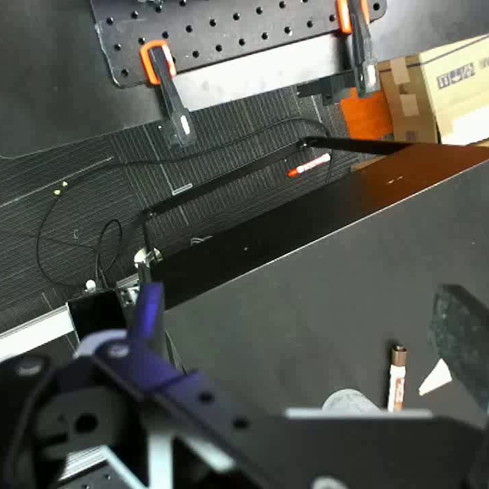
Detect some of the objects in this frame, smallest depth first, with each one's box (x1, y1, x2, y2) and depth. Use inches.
- orange black clamp: [140, 40, 196, 147]; 19.1 in
- black perforated metal plate: [91, 0, 386, 87]; 19.6 in
- orange black clamp: [336, 0, 380, 97]; 20.0 in
- brown marker: [387, 345, 407, 412]; 25.5 in

